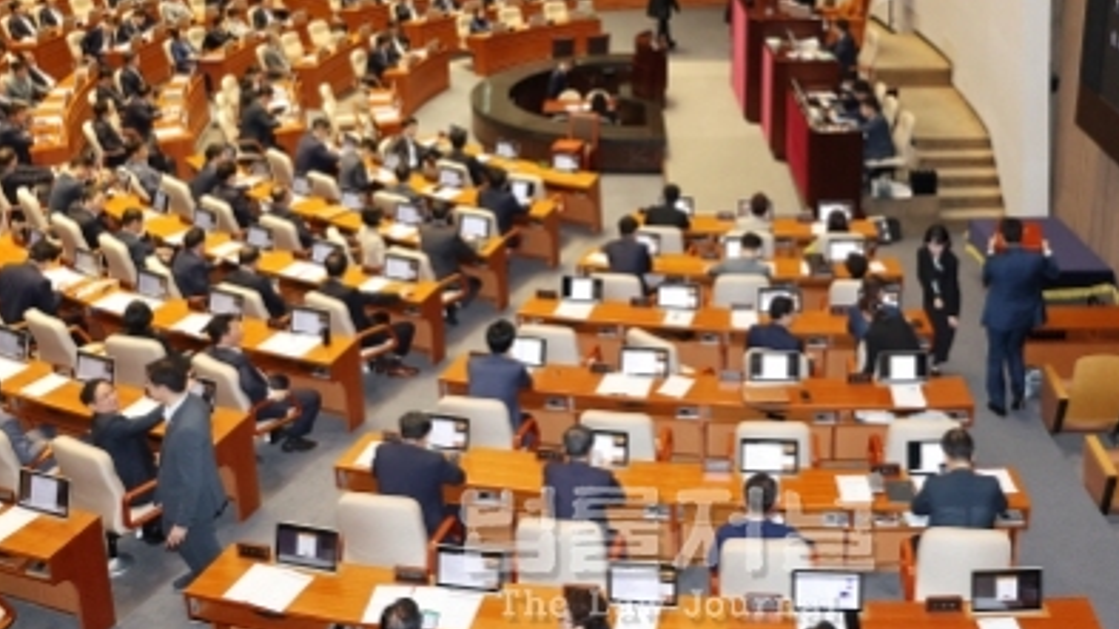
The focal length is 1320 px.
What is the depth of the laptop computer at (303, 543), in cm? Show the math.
Edges: (274, 541), (341, 551)
True size ~ 35.3 cm
Size in pixels = sqrt((341 - 274)**2 + (551 - 541)**2) = 68 px
Depth = focal length * true size / size in pixels = 1320 * 35.3 / 68 = 685.2 cm
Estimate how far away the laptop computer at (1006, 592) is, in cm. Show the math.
Edges: (970, 591), (1043, 589)
True size ~ 35.9 cm
Size in pixels = sqrt((1043 - 970)**2 + (591 - 589)**2) = 73 px
Depth = focal length * true size / size in pixels = 1320 * 35.9 / 73 = 649.2 cm
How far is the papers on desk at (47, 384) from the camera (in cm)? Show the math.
Edges: (19, 394), (70, 378)
True size ~ 36.7 cm
Size in pixels = sqrt((70 - 19)**2 + (394 - 378)**2) = 53 px
Depth = focal length * true size / size in pixels = 1320 * 36.7 / 53 = 914.0 cm
